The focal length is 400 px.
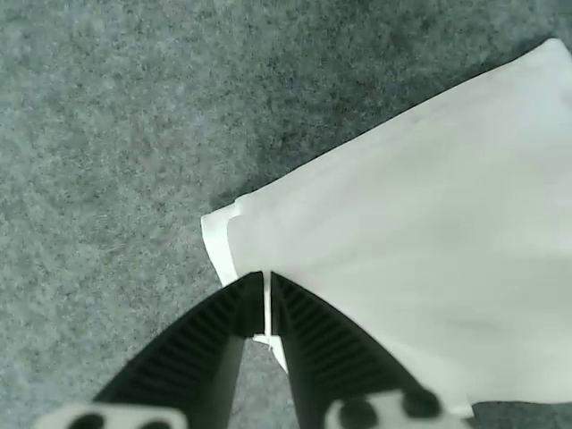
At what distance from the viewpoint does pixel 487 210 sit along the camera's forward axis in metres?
0.171

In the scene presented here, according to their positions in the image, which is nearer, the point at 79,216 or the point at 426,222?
the point at 426,222

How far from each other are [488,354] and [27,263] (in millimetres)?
230

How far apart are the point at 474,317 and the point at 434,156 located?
73 millimetres

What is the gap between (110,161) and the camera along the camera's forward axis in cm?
20.0

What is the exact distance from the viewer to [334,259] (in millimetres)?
179

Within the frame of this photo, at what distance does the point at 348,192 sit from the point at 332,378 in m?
0.113

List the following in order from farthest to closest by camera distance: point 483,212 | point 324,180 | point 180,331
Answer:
point 324,180, point 483,212, point 180,331

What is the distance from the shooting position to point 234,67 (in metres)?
0.189

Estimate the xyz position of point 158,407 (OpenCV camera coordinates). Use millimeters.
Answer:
(-24, 37, 78)

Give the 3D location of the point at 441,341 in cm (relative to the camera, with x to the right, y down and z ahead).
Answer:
(6.9, 5.6, 17.9)

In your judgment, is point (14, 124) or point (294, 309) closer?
point (294, 309)

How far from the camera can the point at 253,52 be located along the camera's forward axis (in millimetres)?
187

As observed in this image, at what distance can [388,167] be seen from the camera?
188mm

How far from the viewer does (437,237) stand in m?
0.174

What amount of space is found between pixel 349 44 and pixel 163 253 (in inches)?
5.34

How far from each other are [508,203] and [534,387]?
87 millimetres

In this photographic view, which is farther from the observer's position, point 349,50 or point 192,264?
point 192,264

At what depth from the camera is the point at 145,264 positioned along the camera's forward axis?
8.19 inches

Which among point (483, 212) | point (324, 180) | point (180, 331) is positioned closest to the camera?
point (180, 331)

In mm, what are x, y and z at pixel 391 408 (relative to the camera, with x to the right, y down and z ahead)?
(20, 35, 74)

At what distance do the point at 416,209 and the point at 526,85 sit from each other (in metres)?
0.073

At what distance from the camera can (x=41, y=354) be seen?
22.1 cm
